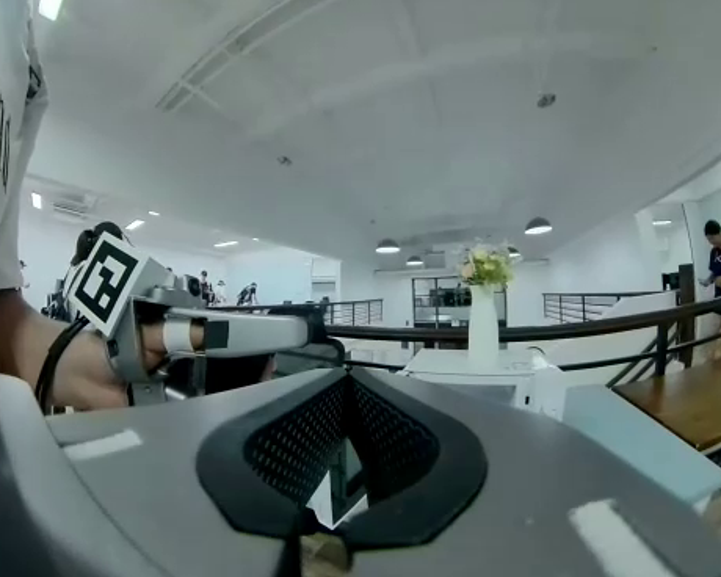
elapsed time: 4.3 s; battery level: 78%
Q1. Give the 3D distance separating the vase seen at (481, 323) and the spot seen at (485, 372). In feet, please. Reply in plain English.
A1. About 0.5 ft apart.

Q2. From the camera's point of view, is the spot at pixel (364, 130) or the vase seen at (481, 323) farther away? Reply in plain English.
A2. The spot at pixel (364, 130) lies farther out.

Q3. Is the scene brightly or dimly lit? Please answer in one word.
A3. Brightly

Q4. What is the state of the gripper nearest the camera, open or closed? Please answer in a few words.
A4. The gripper appears closed.

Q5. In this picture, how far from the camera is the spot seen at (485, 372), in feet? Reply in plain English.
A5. Roughly 2.0 ft from the viewpoint.

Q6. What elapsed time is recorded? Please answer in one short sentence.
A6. The recorded elapsed time is 4.3 s.

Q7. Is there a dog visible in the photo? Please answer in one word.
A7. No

